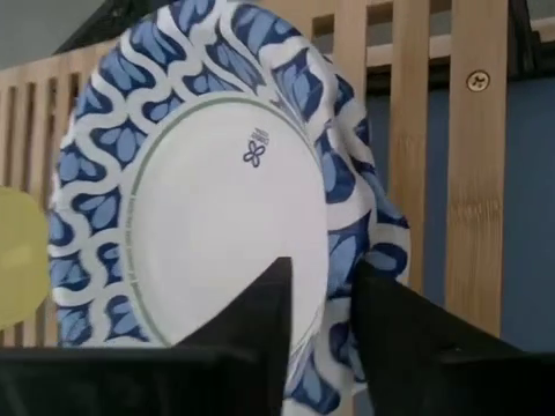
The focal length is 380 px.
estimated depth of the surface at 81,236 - 18.0 centimetres
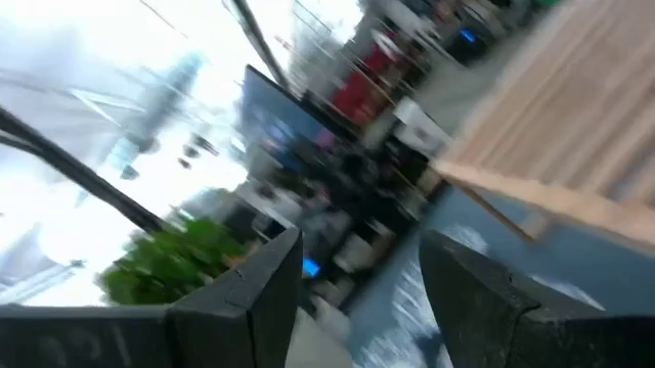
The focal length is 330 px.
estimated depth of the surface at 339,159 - 71.2 centimetres
